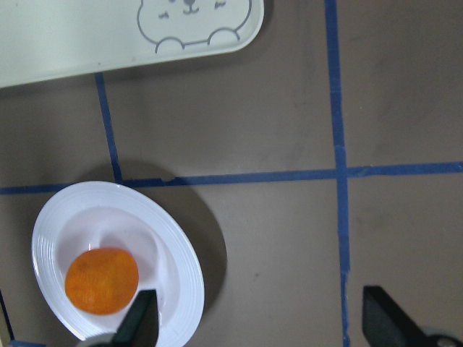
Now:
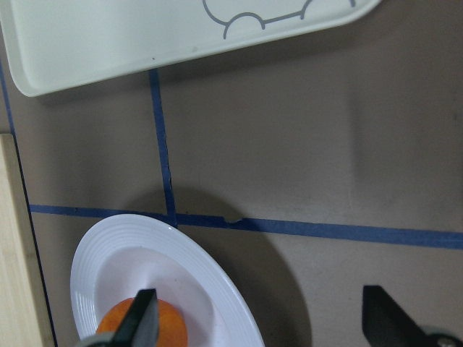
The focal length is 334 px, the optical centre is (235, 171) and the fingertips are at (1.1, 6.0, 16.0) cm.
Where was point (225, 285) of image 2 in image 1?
[168, 222]
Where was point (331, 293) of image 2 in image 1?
[236, 219]
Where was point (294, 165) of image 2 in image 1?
[208, 138]
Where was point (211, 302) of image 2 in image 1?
[155, 241]
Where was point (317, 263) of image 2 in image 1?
[226, 200]
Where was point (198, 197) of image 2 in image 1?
[140, 166]
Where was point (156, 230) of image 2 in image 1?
[111, 191]
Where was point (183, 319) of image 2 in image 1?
[133, 260]
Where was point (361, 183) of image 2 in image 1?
[249, 146]
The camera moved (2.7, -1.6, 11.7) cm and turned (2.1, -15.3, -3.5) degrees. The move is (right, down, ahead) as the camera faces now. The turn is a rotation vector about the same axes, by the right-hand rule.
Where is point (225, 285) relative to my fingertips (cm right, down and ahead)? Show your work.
Match in image 1: (168, 222)
Lens distortion: small
With the camera's turn undone = (168, 222) rotated by (-2.1, 15.3, 3.5) degrees = (255, 232)
Parallax in y = 232 - 285 = -53 px
Pixels from centre = 232 - 171 = 61 px
Depth = (focal length * move down - pixels from centre * move ahead) / parallax = (334 * (-1.6) - 61 * 11.7) / (-53) = (-534.4 - 713.7) / (-53) = -1248.1 / (-53) = 23.5 cm
Right of the camera = (x - centre x) * depth / focal length = (225 - 235) * 23.5 / 334 = -0.7 cm
Down from the camera = (y - centre y) * depth / focal length = (285 - 171) * 23.5 / 334 = 8.0 cm
From the fingertips = (right, down, depth) - fingertips = (-0.7, 8.0, 23.5) - (1.1, 6.0, 16.0) = (-1.8, 2.0, 7.5) cm
Between the fingers? no
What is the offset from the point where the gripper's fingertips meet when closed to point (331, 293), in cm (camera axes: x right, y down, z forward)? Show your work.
Match in image 1: (236, 219)
Lens distortion: small
With the camera's turn undone = (236, 219) rotated by (-2.1, 15.3, 3.5) degrees = (324, 236)
Parallax in y = 236 - 293 = -57 px
Pixels from centre = 236 - 171 = 65 px
Depth = (focal length * move down - pixels from centre * move ahead) / parallax = (334 * (-1.6) - 65 * 11.7) / (-57) = (-534.4 - 760.5) / (-57) = -1294.9 / (-57) = 22.7 cm
Right of the camera = (x - centre x) * depth / focal length = (331 - 235) * 22.7 / 334 = 6.5 cm
Down from the camera = (y - centre y) * depth / focal length = (293 - 171) * 22.7 / 334 = 8.3 cm
From the fingertips = (right, down, depth) - fingertips = (6.5, 8.3, 22.7) - (1.1, 6.0, 16.0) = (5.4, 2.3, 6.7) cm
Between the fingers? no
